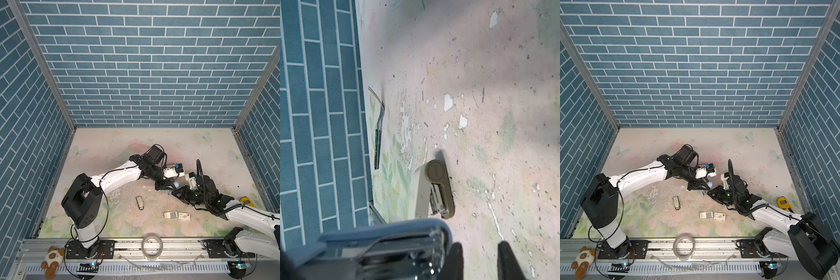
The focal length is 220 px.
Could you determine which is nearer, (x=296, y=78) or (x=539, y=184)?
(x=539, y=184)

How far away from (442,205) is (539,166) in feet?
0.47

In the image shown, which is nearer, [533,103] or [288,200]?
[533,103]

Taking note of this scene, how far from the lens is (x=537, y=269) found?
0.15m

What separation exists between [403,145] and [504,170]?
0.25 m

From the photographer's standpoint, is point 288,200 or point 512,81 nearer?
point 512,81

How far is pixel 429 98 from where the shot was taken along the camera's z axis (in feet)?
0.95

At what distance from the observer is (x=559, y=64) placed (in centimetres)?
11.5

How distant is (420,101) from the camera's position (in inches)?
12.42

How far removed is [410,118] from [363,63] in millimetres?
358

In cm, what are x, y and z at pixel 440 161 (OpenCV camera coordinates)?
(2.7, 2.4, 26.4)

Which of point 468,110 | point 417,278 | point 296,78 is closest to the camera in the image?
point 417,278

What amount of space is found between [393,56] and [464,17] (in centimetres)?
22.7

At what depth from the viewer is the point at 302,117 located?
695 millimetres

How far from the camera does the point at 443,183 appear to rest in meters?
0.26

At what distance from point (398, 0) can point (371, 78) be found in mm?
246

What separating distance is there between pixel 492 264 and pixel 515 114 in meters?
0.14

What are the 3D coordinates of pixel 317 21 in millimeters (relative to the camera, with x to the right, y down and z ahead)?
(-273, -313, 696)

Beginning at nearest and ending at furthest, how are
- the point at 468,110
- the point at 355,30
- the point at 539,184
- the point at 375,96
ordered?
the point at 539,184
the point at 468,110
the point at 375,96
the point at 355,30

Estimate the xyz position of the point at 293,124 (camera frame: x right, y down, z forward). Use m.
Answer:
(-0.319, -0.041, 0.689)

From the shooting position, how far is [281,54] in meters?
0.67

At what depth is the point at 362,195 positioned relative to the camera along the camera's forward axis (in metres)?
0.76

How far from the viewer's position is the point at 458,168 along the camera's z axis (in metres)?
0.24
